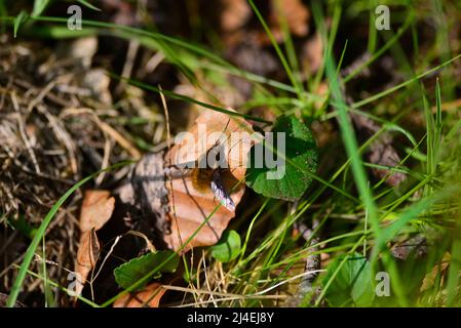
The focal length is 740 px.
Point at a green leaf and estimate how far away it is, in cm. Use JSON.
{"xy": [292, 159], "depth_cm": 18.0}
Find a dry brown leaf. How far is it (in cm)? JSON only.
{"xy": [204, 199], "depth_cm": 18.6}
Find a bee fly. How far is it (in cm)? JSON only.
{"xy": [213, 175], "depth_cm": 18.3}
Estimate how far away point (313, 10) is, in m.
0.244
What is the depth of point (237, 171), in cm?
17.8
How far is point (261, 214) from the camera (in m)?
0.196
